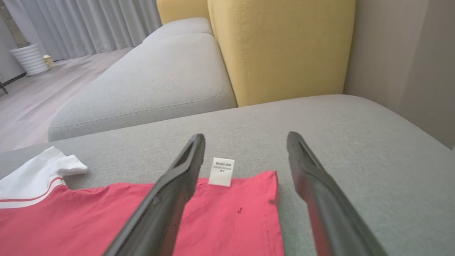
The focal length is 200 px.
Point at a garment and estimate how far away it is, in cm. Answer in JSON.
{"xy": [70, 225], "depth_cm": 22.0}
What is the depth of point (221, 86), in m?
0.651
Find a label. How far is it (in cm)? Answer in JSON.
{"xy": [221, 172], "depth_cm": 24.4}
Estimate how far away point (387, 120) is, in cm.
35.4
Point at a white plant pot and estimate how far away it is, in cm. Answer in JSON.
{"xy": [28, 55], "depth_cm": 251.9}
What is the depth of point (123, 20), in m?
3.168
